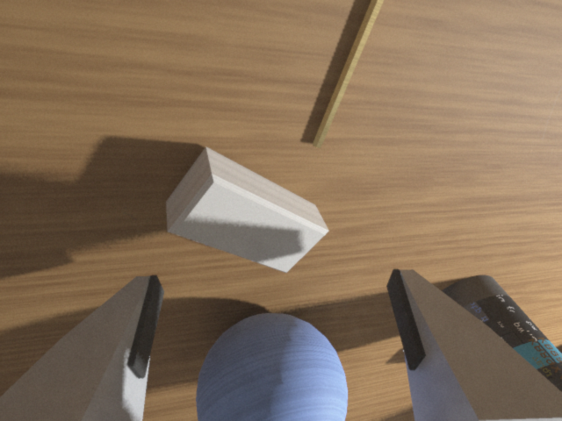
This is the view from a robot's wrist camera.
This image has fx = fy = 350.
**Question:** Give me the difference in range between pixel 134,213 and pixel 147,32, the first being farther. Report lengths in m. A rough figure will do. Reply in plain English.
**Answer:** Something like 0.03 meters.

**Question:** Judging by depth only, is pixel 183,133 nearer to the viewer than the ball near 271,374? (yes/no)
**Answer:** Yes

**Question:** Is pixel 169,417 located more distant from the camera compared to the block near 242,213? (yes/no)
**Answer:** Yes

**Question:** Find which of pixel 512,55 and pixel 284,38 lies farther from the camera. Reply in plain English.
**Answer:** Pixel 512,55 sits farther back.

**Question:** Give me the range from the camera to pixel 310,24. Report lengths in m. A rough figure will do. Reply in plain English.
**Answer:** 0.10 meters, roughly.

**Question:** Distance between the ball near 271,374 and the block near 242,213 please
Report lengths in m. A rough figure will do. Reply in plain English.
**Answer:** Close to 0.07 meters.

